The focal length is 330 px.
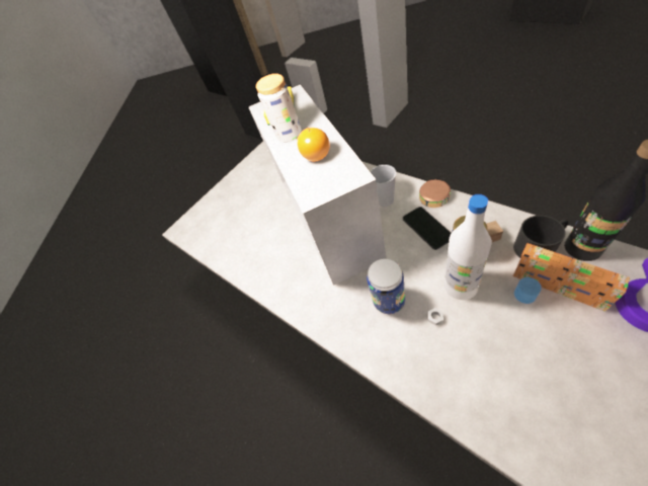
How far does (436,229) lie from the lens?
90.1 centimetres

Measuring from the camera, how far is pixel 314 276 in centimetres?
91.0

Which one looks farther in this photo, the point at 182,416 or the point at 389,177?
the point at 182,416

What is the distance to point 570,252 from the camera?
30.69 inches

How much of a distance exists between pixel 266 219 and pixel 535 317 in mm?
777

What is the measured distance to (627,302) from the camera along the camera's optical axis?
26.22 inches

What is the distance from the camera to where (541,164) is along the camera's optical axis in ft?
5.99

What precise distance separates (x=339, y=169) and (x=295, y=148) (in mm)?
144

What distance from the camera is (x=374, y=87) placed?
212.4cm

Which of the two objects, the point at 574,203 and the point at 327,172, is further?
the point at 574,203

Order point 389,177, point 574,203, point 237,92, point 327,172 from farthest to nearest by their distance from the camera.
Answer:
point 237,92 → point 574,203 → point 389,177 → point 327,172

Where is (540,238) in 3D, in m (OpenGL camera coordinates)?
(0.536, 0.011, -0.822)

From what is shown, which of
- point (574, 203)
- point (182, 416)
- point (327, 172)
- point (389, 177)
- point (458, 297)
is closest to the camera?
point (327, 172)

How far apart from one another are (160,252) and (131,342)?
1.905 ft

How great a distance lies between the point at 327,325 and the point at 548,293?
20.02 inches

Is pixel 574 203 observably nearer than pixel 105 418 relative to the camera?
No

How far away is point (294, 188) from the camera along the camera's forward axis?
0.69 metres

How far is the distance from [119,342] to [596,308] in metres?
2.01

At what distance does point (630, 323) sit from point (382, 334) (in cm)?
49.6

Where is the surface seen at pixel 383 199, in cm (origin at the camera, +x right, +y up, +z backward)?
(17.3, 12.6, -97.1)

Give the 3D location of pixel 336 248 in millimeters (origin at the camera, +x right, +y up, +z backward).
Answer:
(29, -13, -771)

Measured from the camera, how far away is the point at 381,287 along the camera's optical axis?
69.9 cm

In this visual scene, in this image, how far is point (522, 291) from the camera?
720 mm
